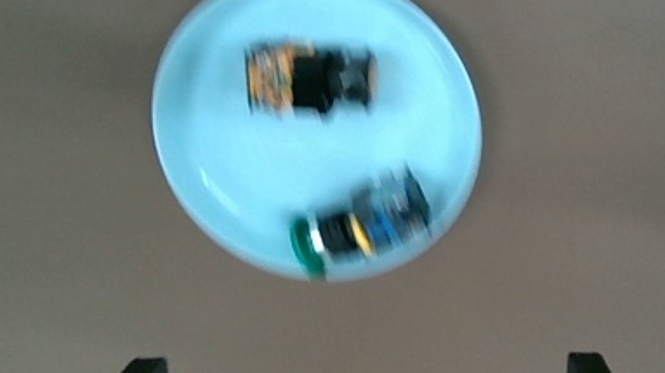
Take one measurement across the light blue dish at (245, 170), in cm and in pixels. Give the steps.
True size ≈ 18.6 cm
Edge pixels: (153, 124), (480, 124)
Size in pixels = 480 - 153 = 327 px
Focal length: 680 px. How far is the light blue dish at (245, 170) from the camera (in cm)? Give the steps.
Distance = focal length · true size / size in pixels = 680 · 18.6 / 327 = 38.7 cm
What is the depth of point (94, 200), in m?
0.42
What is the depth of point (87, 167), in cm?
40.9
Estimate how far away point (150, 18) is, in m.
0.38
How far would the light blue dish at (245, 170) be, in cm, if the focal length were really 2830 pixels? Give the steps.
Distance = focal length · true size / size in pixels = 2830 · 18.6 / 327 = 161.0 cm
